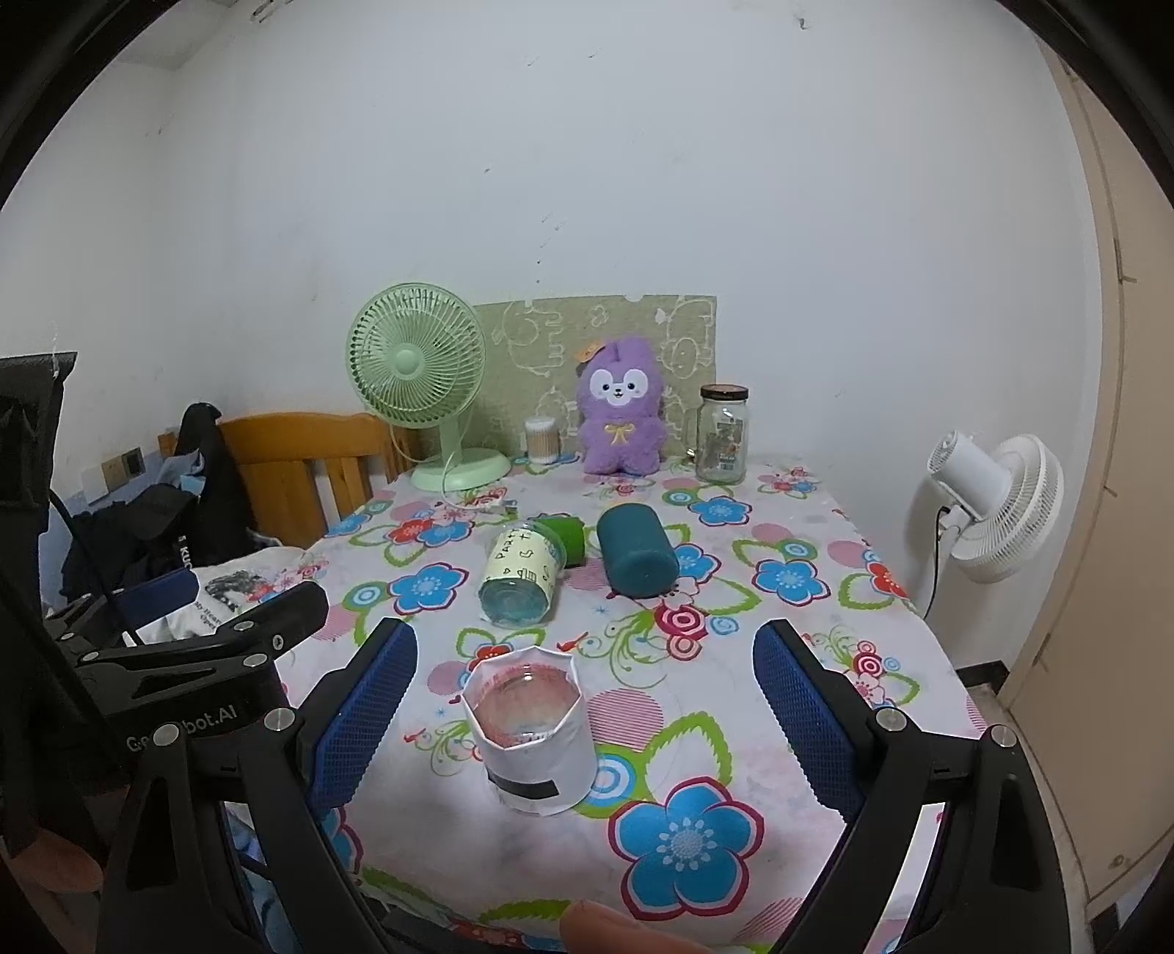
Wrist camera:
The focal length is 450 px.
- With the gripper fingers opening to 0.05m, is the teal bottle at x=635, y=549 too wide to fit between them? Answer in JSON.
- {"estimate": true}
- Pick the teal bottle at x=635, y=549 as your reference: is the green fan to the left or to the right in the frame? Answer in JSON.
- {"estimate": "left"}
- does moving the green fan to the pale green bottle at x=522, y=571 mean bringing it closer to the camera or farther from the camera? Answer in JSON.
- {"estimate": "closer"}
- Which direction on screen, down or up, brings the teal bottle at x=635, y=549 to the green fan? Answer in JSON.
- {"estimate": "up"}
